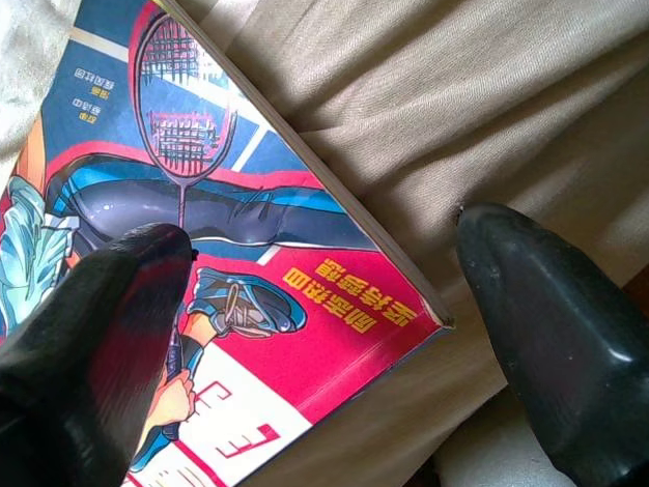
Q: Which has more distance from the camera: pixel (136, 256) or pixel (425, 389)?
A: pixel (425, 389)
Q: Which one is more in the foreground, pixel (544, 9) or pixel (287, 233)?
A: pixel (544, 9)
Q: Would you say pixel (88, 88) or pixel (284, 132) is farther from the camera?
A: pixel (88, 88)
